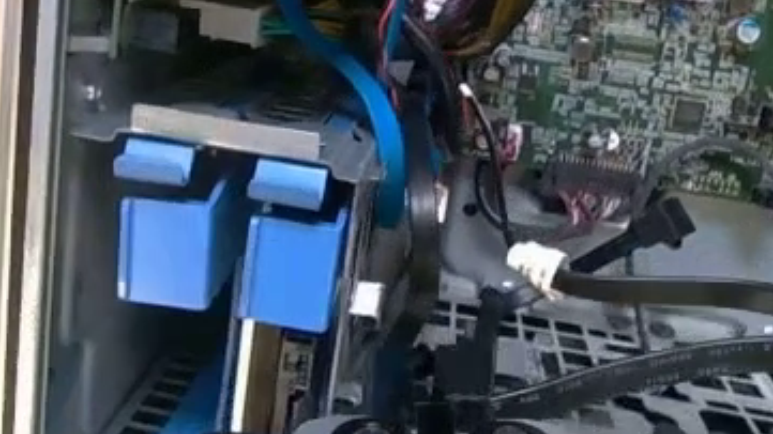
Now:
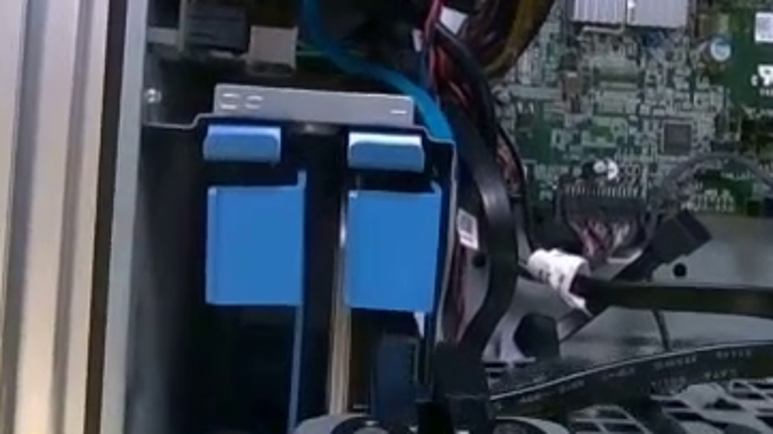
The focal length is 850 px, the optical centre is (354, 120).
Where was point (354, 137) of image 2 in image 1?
[262, 166]
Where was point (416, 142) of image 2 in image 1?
[320, 176]
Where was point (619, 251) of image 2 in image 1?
[608, 219]
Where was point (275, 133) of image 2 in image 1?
[186, 156]
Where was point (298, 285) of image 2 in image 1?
[203, 293]
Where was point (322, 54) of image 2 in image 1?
[289, 32]
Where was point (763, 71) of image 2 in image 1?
out of view
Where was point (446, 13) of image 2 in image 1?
out of view
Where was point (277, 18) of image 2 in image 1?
out of view
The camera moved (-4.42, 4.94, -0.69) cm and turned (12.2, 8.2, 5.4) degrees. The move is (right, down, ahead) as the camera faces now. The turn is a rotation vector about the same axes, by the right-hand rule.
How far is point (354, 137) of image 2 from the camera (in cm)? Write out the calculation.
Match in image 1: (262, 166)
Lens distortion: small
Corrected for the turn = (262, 166) rotated by (-12.2, -8.2, -5.4) degrees = (144, 371)
Parallax in y = 371 - 137 = 234 px
Pixels from centre = 371 - 120 = 251 px
Depth = (focal length * move down - pixels from centre * move ahead) / parallax = (850 * 4.94 - 251 * (-0.69)) / 234 = (4199 - (-173.19)) / 234 = 4372.19 / 234 = 18.7 cm
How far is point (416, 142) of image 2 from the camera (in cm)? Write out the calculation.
Match in image 1: (320, 176)
Lens distortion: small
Corrected for the turn = (320, 176) rotated by (-12.2, -8.2, -5.4) degrees = (207, 375)
Parallax in y = 375 - 142 = 233 px
Pixels from centre = 375 - 120 = 255 px
Depth = (focal length * move down - pixels from centre * move ahead) / parallax = (850 * 4.94 - 255 * (-0.69)) / 233 = (4199 - (-175.95)) / 233 = 4374.95 / 233 = 18.8 cm
